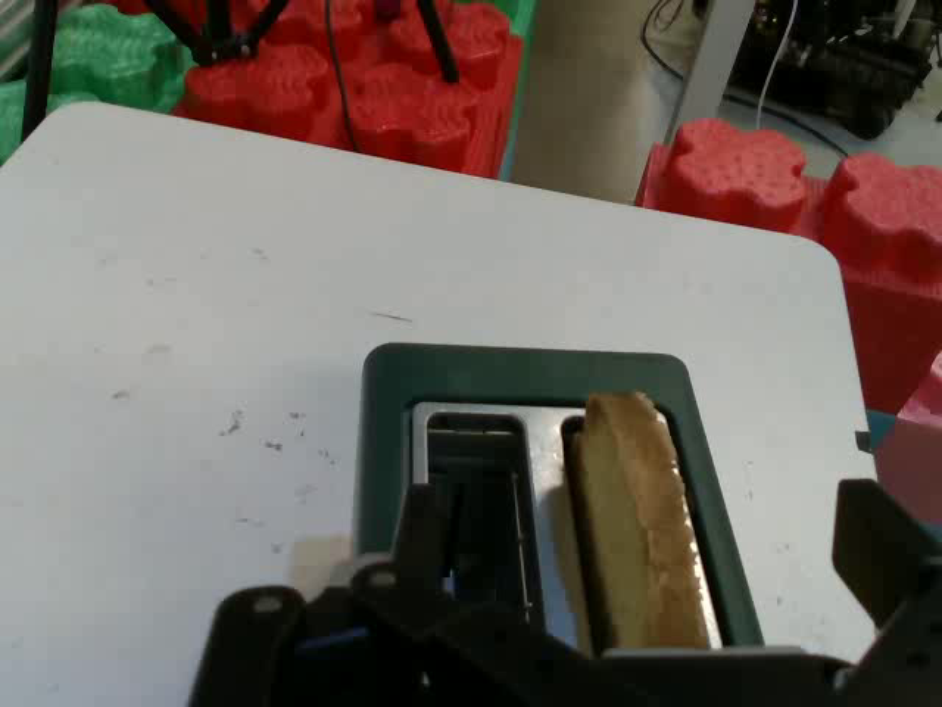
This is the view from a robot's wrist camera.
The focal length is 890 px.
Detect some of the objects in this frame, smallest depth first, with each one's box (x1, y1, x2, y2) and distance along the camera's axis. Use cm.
1. bread slice: [570, 393, 709, 653], 23.9 cm
2. red plastic block: [636, 121, 942, 414], 78.4 cm
3. green plastic block: [0, 81, 97, 163], 78.7 cm
4. red plastic block: [658, 119, 807, 231], 80.5 cm
5. black tripod: [22, 0, 459, 140], 81.5 cm
6. green plastic block: [50, 4, 188, 112], 82.9 cm
7. red plastic block: [175, 0, 523, 177], 83.7 cm

